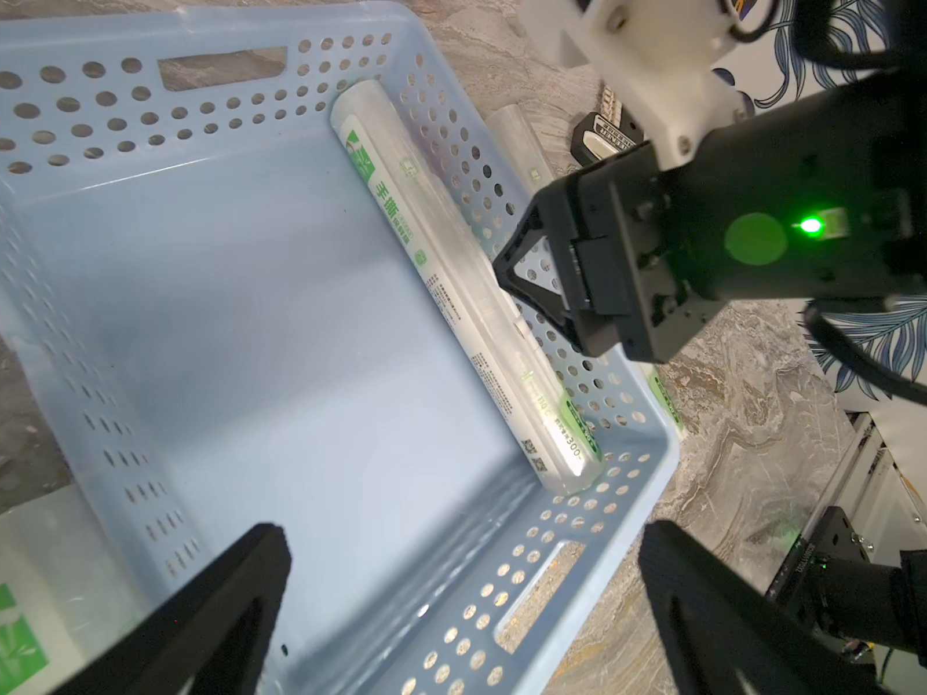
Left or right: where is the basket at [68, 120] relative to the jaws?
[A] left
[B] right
A
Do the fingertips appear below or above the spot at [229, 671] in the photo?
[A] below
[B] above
B
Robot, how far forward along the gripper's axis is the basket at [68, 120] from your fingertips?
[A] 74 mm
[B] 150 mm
B
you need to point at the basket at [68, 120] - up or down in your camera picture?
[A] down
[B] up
B
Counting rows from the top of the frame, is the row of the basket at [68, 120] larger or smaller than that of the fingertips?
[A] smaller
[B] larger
A
